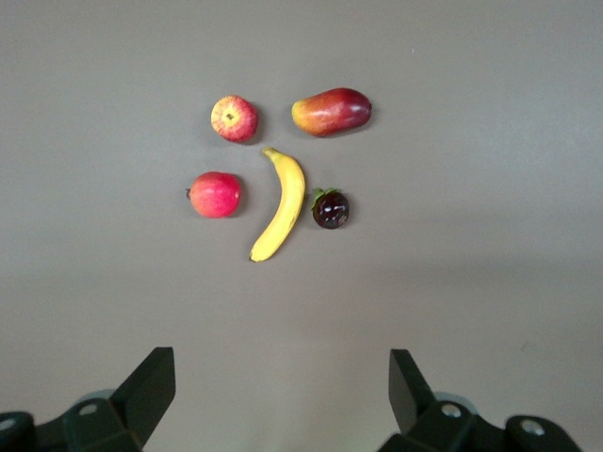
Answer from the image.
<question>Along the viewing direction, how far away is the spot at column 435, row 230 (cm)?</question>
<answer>About 60.6 centimetres from the camera.</answer>
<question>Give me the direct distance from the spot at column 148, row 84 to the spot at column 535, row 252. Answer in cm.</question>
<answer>70.4 centimetres or so.</answer>
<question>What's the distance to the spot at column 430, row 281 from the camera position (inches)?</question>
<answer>24.4 inches.</answer>
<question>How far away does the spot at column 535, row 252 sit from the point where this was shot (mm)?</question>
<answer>596 millimetres from the camera.</answer>
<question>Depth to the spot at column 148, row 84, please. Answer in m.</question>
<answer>About 0.613 metres from the camera.</answer>
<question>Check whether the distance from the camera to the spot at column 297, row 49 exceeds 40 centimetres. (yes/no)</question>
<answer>yes</answer>
